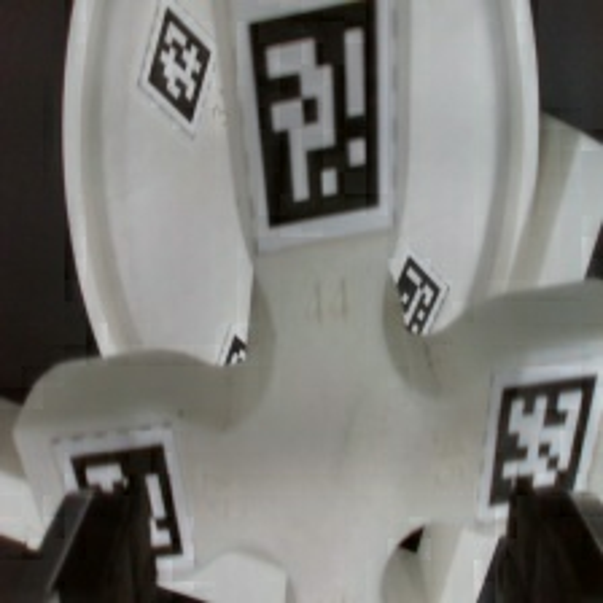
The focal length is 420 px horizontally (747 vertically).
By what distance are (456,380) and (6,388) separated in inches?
8.55

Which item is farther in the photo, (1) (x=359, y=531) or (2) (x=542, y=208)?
(2) (x=542, y=208)

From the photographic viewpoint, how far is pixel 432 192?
199 mm

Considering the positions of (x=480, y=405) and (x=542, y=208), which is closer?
(x=480, y=405)

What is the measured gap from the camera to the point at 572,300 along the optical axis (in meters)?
0.090

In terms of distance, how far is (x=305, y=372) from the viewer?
8.5cm

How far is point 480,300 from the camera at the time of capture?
0.212 meters

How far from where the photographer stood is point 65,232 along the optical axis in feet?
0.641

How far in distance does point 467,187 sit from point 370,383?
135 mm

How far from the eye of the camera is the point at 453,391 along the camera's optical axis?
0.293ft

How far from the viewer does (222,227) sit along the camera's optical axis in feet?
0.644

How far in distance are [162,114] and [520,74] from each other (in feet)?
0.501

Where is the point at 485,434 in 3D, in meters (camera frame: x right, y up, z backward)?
(0.039, -0.017, -0.093)

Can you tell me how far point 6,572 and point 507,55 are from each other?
0.292m

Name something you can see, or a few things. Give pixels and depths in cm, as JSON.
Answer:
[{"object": "disc", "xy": [109, 162], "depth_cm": 18.3}]

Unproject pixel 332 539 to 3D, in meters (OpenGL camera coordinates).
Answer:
(0.006, -0.031, -0.096)

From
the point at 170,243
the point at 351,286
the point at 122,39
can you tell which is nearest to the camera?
the point at 351,286

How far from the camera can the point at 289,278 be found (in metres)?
0.080
